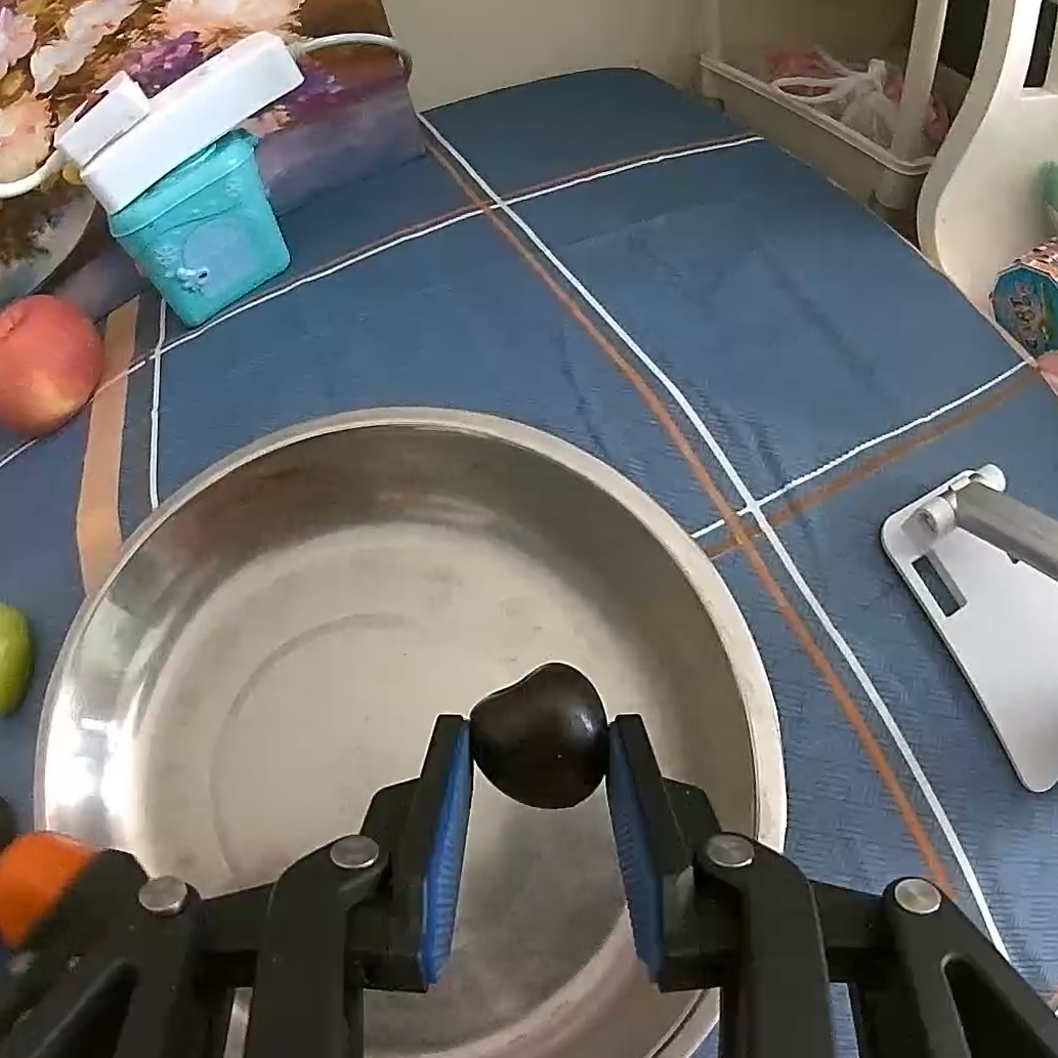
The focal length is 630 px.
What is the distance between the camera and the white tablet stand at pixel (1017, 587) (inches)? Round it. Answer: The depth is 7 inches.
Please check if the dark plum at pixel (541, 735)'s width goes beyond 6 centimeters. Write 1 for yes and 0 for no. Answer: 0
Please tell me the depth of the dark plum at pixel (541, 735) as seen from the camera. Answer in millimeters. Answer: The camera is 111 millimeters from the dark plum at pixel (541, 735).
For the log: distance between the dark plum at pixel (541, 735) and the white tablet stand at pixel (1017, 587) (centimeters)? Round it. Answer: It's about 18 centimeters.
